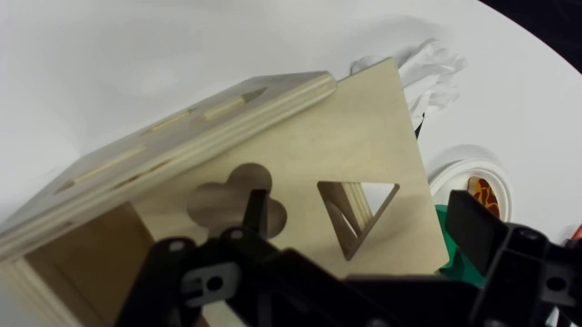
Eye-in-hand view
(1) need distance the surface at [176, 206] to the surface at [280, 160]
A rough figure will do. Reply in plain English.
Solution: roughly 2 inches
(2) need distance the surface at [332, 259] to the clover cut-out near [218, 205]
A rough figure will do. Reply in plain English.
Solution: roughly 3 inches
(3) need distance the surface at [417, 42] to the surface at [92, 125]
A rough figure will do. Reply in plain English.
Solution: roughly 11 inches
(4) need distance the surface at [501, 91] to the surface at [174, 60]
A rough figure will do. Reply in plain English.
Solution: roughly 13 inches
(5) Could you estimate how far the clover cut-out near [218, 205] is from the camera? A rough figure will do. Reply in plain English.
Solution: 6 inches from the camera.
(6) distance camera the surface at [280, 160]
A rough figure will do. Reply in plain English.
Solution: It's roughly 6 inches from the lens.
(7) Taking 5.8 inches as the threshold, is the surface at [417, 42] beyond it from the camera?
Solution: Yes
